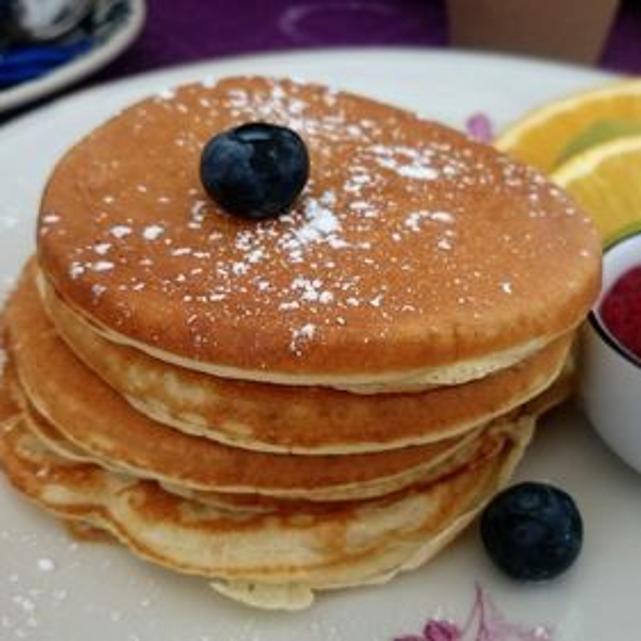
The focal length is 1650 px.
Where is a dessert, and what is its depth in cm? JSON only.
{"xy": [286, 334], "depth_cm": 24.0}
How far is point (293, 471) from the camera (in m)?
0.251
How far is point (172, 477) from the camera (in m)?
0.251
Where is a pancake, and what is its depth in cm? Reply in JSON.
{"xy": [325, 265], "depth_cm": 25.4}
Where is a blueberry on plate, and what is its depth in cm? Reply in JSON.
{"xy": [254, 169], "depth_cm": 25.5}
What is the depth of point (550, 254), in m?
0.267
